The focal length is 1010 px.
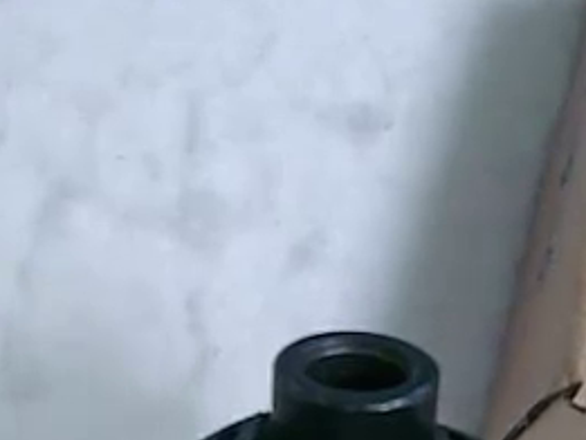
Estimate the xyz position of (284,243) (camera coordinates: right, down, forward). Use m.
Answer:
(-0.002, 0.005, 0.214)

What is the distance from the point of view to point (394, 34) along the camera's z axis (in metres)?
0.249

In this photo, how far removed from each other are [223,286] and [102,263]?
0.024 m

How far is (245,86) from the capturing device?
0.235 m

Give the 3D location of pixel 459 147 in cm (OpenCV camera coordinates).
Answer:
(3.8, -1.7, 23.3)

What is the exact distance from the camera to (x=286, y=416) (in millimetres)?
120

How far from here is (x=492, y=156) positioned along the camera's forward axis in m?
0.232

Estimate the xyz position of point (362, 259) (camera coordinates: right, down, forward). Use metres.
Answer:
(0.015, 0.008, 0.214)

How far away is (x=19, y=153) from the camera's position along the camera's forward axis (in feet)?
0.722

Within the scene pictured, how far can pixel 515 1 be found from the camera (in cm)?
25.9

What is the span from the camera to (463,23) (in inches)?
9.95

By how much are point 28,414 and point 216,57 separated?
3.68 inches

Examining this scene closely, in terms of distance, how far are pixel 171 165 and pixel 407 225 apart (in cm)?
5.2

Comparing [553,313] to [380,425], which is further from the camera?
[553,313]

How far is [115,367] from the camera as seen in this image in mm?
196

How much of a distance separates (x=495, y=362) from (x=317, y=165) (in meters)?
0.059

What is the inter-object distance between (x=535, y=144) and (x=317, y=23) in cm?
6.0

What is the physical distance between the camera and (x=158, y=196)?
21.8 cm

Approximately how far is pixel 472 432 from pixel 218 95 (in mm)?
95
